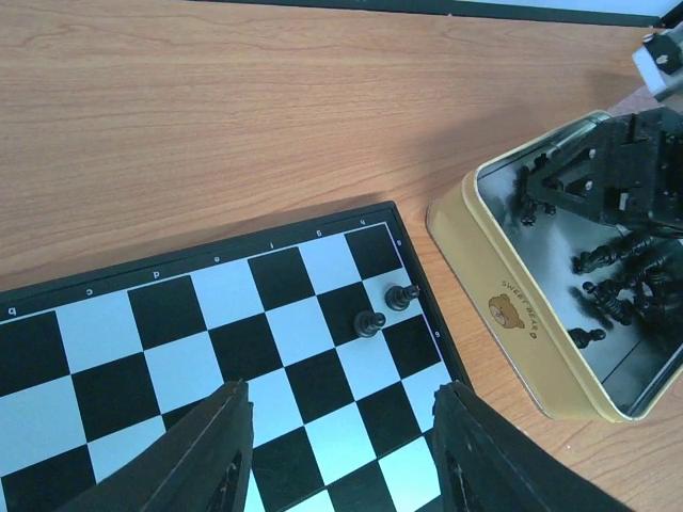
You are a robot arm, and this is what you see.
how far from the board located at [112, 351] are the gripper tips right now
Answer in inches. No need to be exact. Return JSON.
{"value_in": 6}
